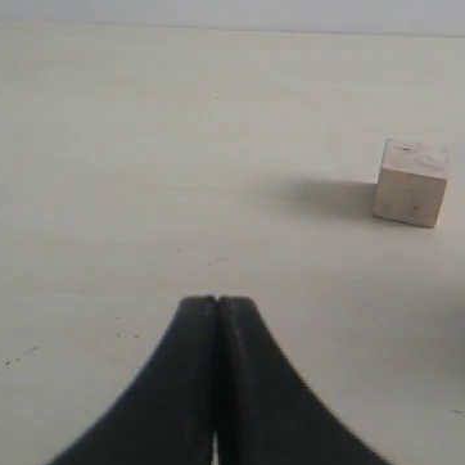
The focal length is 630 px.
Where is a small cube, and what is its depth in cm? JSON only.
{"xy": [414, 175], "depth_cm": 39.2}
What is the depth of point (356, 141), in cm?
49.4
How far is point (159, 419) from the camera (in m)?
0.08
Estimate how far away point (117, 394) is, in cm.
30.6
